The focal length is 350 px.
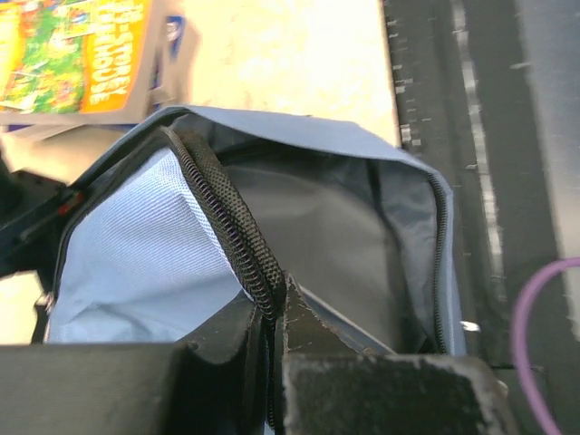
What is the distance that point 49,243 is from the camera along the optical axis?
0.877 ft

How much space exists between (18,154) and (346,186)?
0.410 meters

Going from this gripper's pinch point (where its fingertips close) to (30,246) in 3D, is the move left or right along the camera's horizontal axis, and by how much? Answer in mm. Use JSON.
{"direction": "left", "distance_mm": 184}

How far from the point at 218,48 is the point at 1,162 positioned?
9.80 inches

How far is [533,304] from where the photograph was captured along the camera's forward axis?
0.912 ft

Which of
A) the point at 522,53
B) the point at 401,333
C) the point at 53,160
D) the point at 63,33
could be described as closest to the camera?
the point at 401,333

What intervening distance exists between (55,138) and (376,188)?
0.386 meters

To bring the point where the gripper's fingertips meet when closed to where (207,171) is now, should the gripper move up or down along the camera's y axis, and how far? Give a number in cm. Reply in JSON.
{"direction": "up", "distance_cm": 4.1}

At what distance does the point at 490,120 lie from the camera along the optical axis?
307mm

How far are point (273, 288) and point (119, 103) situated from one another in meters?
0.295

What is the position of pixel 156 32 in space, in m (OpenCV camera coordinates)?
(-0.140, -0.188, 0.350)

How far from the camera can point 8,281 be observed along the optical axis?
1.332 ft

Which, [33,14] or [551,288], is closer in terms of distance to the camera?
[551,288]

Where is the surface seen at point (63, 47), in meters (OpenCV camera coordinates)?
(-0.234, -0.174, 0.352)

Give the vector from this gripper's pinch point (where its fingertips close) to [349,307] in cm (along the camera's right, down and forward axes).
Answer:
(5.0, 4.3, 12.7)

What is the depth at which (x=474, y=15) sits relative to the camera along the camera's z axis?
1.065 feet

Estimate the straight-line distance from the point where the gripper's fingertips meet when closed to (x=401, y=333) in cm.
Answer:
16.8

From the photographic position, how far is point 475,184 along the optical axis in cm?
30.3

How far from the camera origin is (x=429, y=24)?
1.101 feet

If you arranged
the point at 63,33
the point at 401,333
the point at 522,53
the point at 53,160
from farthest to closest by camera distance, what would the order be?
the point at 53,160 → the point at 63,33 → the point at 522,53 → the point at 401,333

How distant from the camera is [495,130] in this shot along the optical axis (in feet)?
1.002

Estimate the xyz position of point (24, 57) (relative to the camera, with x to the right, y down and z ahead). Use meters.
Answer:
(-0.281, -0.168, 0.361)

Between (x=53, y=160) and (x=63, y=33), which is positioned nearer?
(x=63, y=33)

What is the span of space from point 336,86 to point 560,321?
0.281 m

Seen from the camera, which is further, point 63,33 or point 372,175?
point 63,33

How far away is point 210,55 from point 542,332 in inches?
16.25

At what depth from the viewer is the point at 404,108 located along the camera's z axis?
0.331 metres
